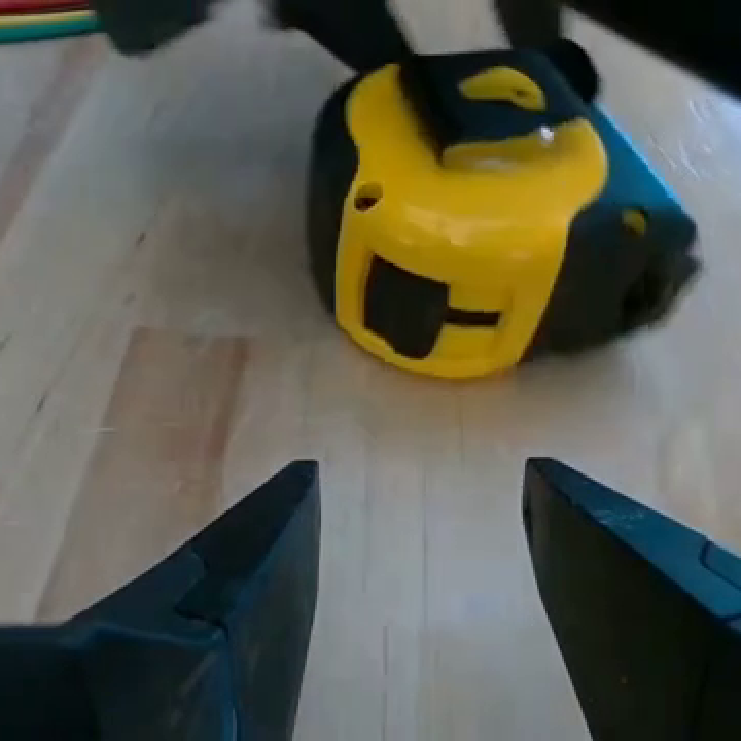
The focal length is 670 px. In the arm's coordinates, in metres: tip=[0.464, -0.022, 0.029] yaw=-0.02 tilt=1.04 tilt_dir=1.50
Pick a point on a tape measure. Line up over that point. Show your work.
Tape measure: at (476, 215)
Going straight down, the gripper lands at: (398, 576)
Gap right in the image ≈ 0.012 m
Gap up in the image ≈ 0.061 m
Image right, in the arm's axes = (cos(yaw), sin(yaw)) = (cos(-0.02), sin(-0.02)) = (1.000, -0.020)
Image up, in the arm's axes = (-sin(yaw), cos(yaw)) = (0.020, 1.000)
Move = gap right × image right + gap up × image up = 0.012 × (1.000, -0.020) + 0.061 × (0.020, 1.000) = (0.013, 0.061) m
Goal = tip + move = (0.464, -0.022) + (0.013, 0.061) = (0.477, 0.039) m
Length of the move = √(0.013² + 0.061²) = 0.062 m
Lined up to begin with (within 0.02 m)? 0.062 ≥ 0.02, so no
